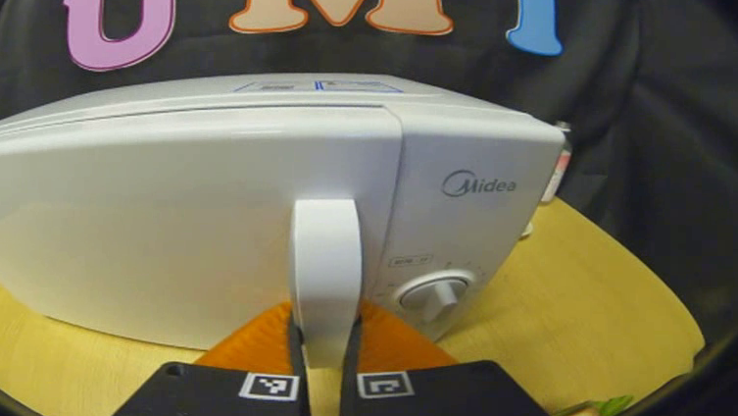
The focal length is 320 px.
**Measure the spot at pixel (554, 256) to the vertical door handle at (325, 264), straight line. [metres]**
approximately 0.384 metres

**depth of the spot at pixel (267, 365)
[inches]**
approximately 3.3 inches

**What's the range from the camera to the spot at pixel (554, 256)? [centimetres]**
approximately 36.8 centimetres

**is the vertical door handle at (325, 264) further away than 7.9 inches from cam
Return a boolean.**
false

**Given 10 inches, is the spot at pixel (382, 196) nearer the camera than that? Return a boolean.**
true

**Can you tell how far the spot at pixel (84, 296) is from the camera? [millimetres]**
approximately 134 millimetres

